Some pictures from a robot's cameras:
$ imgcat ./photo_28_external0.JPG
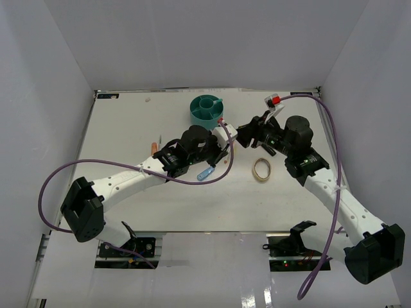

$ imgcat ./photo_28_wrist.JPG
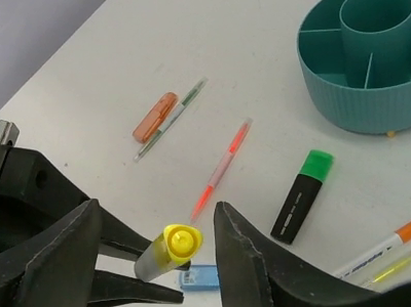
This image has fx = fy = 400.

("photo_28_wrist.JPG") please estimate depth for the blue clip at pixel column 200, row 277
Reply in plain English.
41.6 cm or so.

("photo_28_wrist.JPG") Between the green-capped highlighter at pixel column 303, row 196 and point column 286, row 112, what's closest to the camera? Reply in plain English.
I'd say the green-capped highlighter at pixel column 303, row 196.

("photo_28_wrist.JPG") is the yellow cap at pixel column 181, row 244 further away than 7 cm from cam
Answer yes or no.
yes

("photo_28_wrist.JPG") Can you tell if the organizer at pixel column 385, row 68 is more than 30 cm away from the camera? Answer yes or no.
yes

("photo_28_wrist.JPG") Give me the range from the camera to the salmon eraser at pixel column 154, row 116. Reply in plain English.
56.0 cm or so.

